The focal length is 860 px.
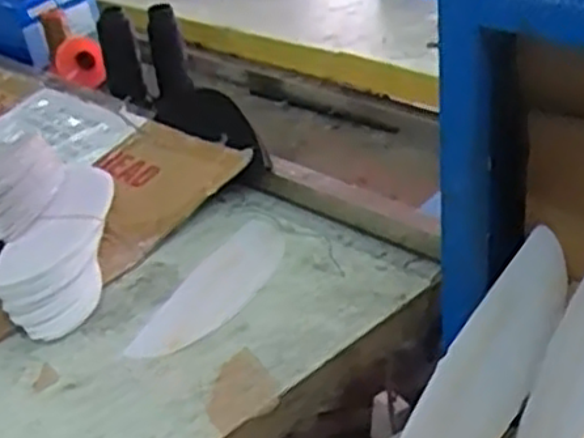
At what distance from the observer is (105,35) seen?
1.13 m

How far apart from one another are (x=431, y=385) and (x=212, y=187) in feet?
1.23

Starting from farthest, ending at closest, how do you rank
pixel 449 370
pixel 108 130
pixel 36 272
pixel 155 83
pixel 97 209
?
pixel 155 83, pixel 108 130, pixel 97 209, pixel 36 272, pixel 449 370

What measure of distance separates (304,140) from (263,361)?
1.350ft

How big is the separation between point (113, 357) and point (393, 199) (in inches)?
12.38

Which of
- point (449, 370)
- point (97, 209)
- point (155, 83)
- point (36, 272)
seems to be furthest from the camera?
point (155, 83)

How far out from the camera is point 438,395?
0.60 m

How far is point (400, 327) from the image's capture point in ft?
2.38

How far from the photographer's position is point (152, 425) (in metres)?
0.62

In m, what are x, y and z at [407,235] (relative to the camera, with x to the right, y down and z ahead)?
(0.108, 0.016, 0.800)

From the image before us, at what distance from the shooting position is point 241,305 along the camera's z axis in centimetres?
74.7

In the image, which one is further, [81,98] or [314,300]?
[81,98]

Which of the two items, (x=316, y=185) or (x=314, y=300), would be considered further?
(x=316, y=185)

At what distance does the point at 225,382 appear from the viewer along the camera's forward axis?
25.77 inches

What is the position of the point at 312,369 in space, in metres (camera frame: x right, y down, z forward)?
(0.016, 0.116, 0.659)

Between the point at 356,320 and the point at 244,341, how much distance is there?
0.09 metres

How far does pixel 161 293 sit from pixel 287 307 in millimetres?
125

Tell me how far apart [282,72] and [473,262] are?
1.978 ft

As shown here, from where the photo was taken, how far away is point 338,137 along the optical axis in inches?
39.86

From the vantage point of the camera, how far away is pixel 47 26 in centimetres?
126.8

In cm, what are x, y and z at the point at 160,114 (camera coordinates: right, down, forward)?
(-15.8, -12.6, 104.4)

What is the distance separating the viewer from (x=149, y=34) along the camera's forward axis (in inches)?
44.76

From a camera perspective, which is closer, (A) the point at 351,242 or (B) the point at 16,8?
(A) the point at 351,242
